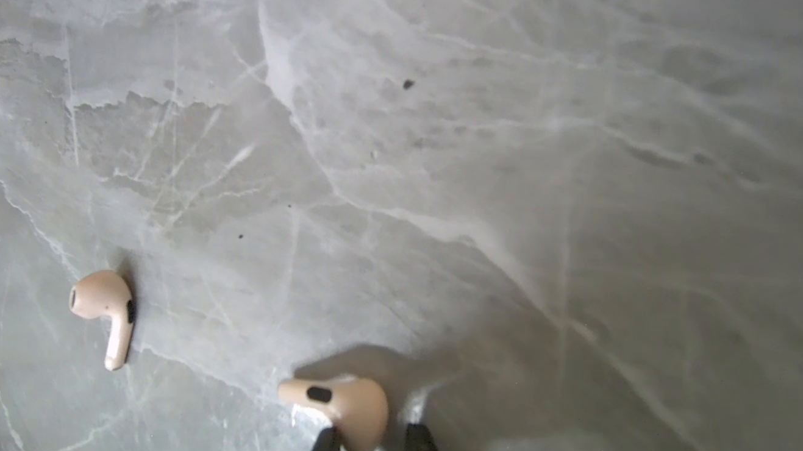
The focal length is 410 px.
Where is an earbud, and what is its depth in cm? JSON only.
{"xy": [102, 298], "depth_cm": 13.5}
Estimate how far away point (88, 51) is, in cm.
15.1
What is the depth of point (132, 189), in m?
0.14
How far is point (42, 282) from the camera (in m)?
0.17
